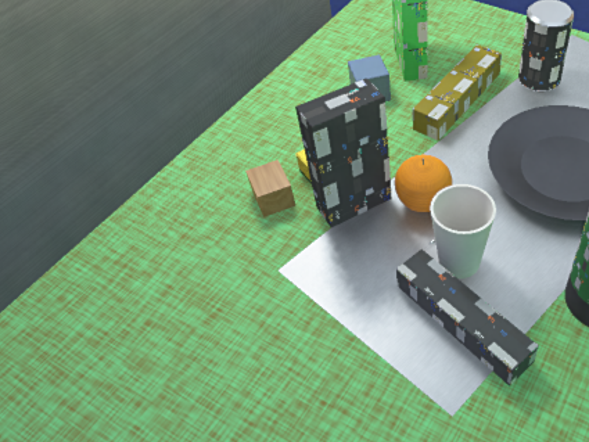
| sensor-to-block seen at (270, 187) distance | 81.3 cm |
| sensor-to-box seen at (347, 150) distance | 72.2 cm |
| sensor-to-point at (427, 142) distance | 87.8 cm |
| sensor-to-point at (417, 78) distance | 96.7 cm |
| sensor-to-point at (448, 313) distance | 65.3 cm |
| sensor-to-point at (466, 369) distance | 64.8 cm |
